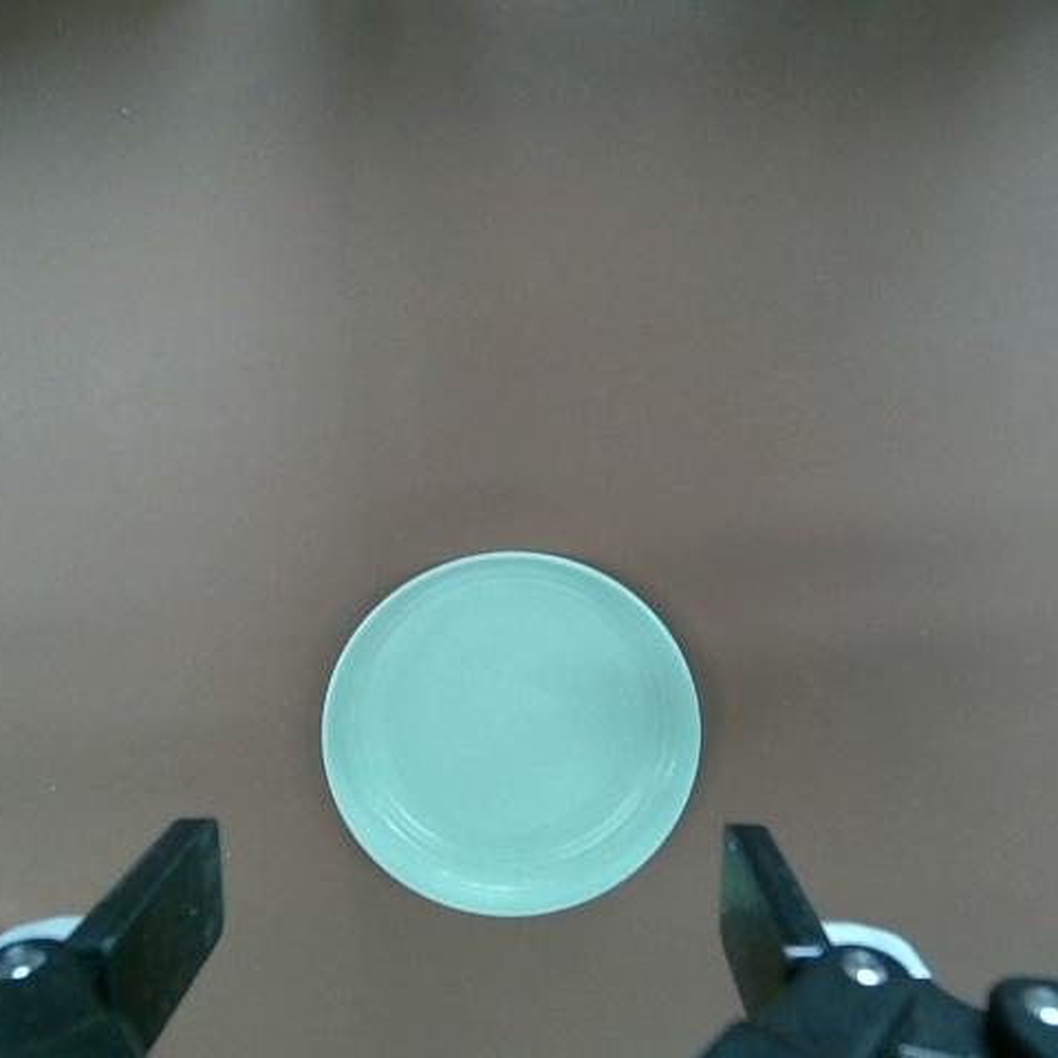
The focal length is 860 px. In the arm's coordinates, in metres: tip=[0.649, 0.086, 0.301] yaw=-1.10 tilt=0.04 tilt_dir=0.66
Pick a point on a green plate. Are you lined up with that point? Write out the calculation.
Green plate: at (514, 732)
Spot straight below the gripper: (515, 599)
Gap right in the image ~ -0.002 m
Gap up in the image ~ -0.074 m
Image right, in the arm's axes = (cos(yaw), sin(yaw)) = (cos(-1.10), sin(-1.10)) = (0.454, -0.891)
Image up, in the arm's axes = (-sin(yaw), cos(yaw)) = (0.891, 0.454)
Move = gap right * image right + gap up * image up = -0.002 * (0.454, -0.891) + (-0.074) * (0.891, 0.454) = (-0.067, -0.032) m
Target = tip + move = (0.649, 0.086) + (-0.067, -0.032) = (0.582, 0.054) m
Distance to move = sqrt((-0.067)**2 + (-0.032)**2) = 0.074 m
Lined up (within 0.02 m)? 0.074 >= 0.02, so no
